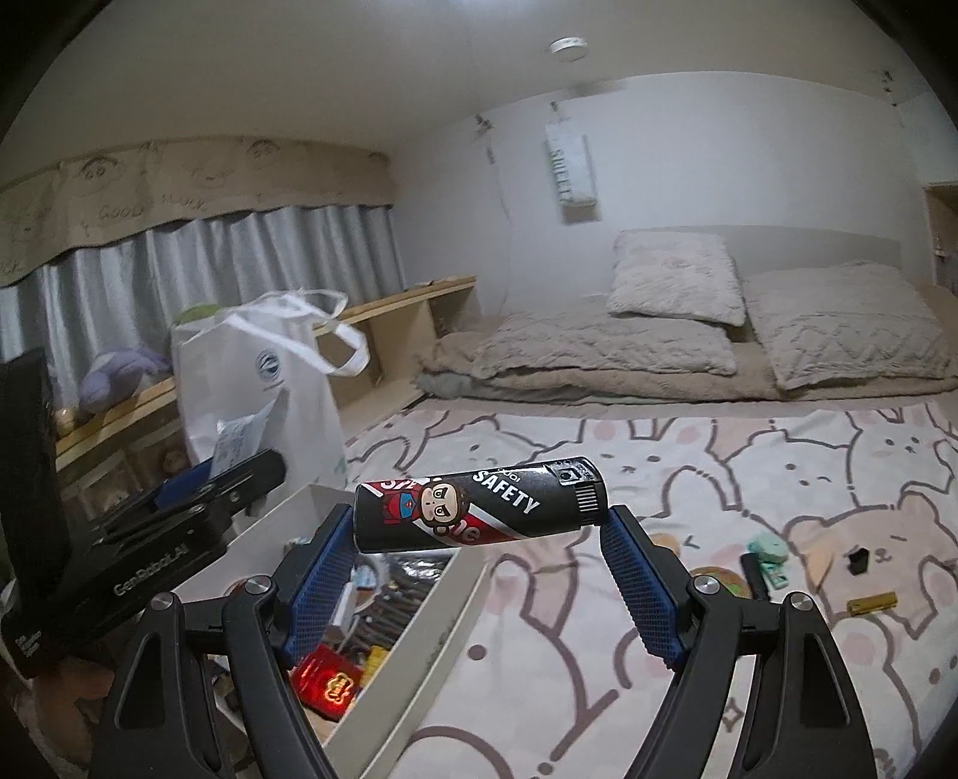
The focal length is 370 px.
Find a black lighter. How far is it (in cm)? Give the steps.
Location: (560, 496)
Opposite edges: (475, 471), (484, 544)
Apparent size = sqrt((484 - 475)**2 + (544 - 471)**2) = 74 px
Real size ~ 2.3 cm
Distance = focal length * real size / apparent size = 370 * 2.3 / 74 = 11.5 cm
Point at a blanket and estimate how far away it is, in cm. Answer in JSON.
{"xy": [554, 691], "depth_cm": 26.5}
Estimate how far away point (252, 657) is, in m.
0.047
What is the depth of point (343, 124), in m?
0.884
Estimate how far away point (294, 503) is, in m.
0.442
